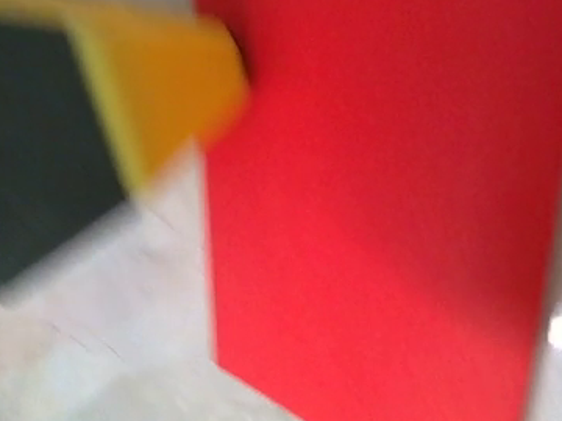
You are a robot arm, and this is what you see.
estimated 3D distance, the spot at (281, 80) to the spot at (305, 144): 1.5 cm
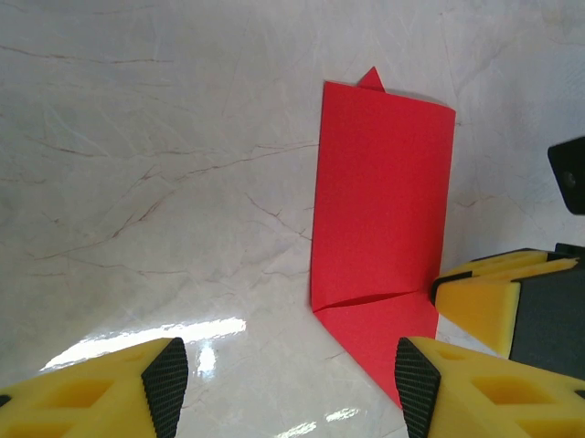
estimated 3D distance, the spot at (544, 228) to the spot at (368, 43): 26.1 cm
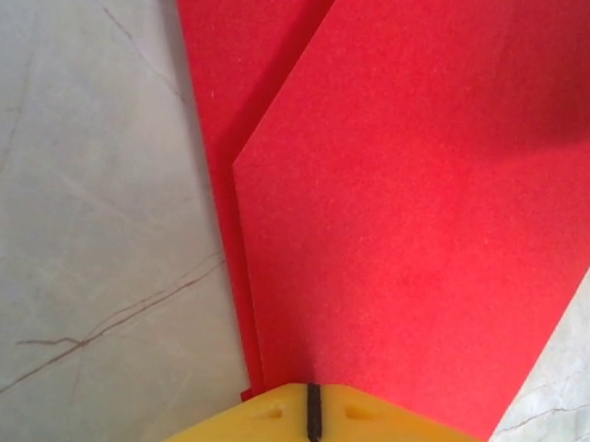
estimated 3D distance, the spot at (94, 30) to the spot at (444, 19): 5.4 cm
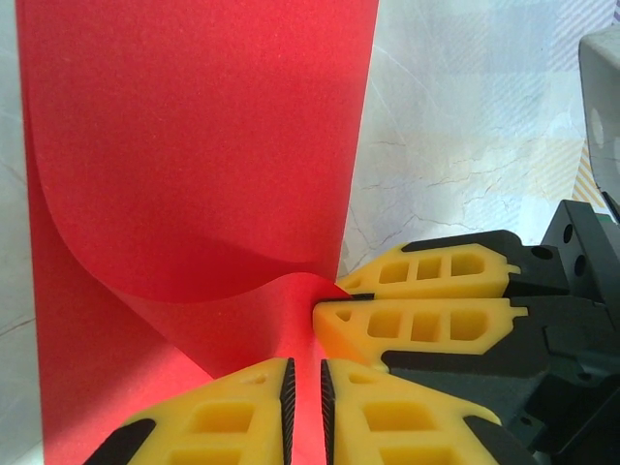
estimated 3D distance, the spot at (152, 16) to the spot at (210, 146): 3.0 cm
